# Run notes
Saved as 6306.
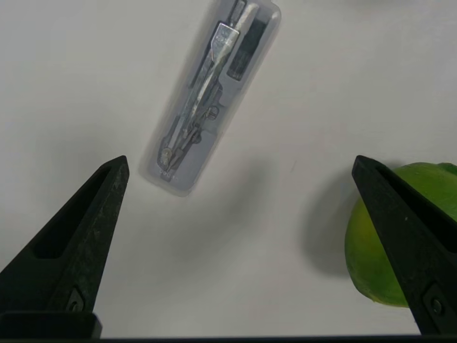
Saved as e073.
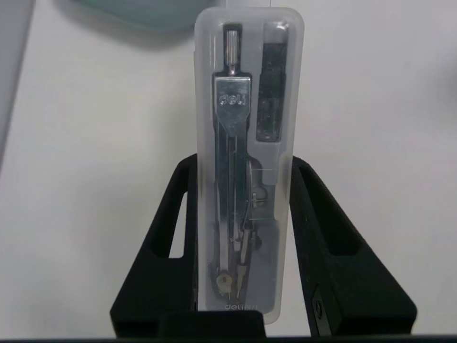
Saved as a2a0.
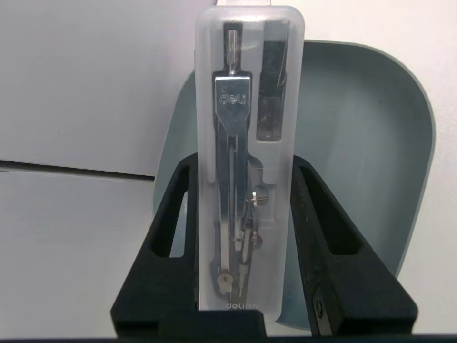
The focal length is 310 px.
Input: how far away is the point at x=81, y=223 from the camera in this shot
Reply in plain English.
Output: Estimated at 6.9 inches.
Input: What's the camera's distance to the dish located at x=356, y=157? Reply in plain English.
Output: Approximately 6.3 inches.
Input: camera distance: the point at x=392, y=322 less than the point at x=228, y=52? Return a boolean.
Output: true
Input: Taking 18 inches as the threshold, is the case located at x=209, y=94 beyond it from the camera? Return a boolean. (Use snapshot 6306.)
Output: false
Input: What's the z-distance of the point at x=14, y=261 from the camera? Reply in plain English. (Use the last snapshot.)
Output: Maybe 5.8 inches.
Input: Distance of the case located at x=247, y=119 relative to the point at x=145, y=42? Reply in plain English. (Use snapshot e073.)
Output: Best guess: 5.1 inches.
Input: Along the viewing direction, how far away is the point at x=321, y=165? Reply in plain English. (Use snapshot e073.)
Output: Roughly 8.0 inches from the viewpoint.
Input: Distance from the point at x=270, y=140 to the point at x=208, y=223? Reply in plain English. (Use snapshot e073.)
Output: ~1.9 inches
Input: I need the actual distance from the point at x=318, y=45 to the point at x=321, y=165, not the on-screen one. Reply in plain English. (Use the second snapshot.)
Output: approx 3.0 inches
